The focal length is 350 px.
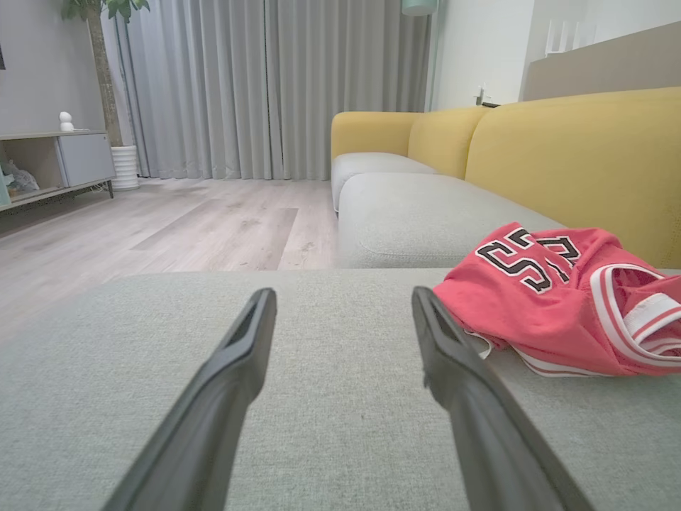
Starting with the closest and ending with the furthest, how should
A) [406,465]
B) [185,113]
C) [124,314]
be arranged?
1. [406,465]
2. [124,314]
3. [185,113]

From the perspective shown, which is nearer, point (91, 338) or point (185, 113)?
point (91, 338)

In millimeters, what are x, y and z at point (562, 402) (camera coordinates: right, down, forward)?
(160, 107, 241)

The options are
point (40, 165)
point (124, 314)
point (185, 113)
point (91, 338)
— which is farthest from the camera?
point (185, 113)

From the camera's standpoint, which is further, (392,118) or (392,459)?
(392,118)

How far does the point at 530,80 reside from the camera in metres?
1.687

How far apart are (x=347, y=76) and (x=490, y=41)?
5.422 feet

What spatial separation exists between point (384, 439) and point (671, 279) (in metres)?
0.249

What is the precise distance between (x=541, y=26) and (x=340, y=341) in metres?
2.026

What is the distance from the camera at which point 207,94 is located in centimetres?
343.3

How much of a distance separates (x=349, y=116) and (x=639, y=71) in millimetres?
2059

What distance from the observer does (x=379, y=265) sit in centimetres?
68.1

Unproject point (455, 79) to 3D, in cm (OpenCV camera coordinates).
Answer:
(87.7, -134.5, 268.5)

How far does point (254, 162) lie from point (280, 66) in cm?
94.7

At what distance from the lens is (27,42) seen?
2.237 meters

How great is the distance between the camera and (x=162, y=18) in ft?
10.555

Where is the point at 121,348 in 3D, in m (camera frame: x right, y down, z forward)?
(-0.198, 0.084, 0.307)

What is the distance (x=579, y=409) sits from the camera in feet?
0.773

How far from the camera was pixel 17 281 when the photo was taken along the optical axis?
1.282 meters

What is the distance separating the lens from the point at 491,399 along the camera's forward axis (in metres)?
0.067

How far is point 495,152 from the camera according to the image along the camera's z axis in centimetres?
139.8

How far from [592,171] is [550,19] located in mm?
1251

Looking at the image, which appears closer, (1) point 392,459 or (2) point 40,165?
(1) point 392,459
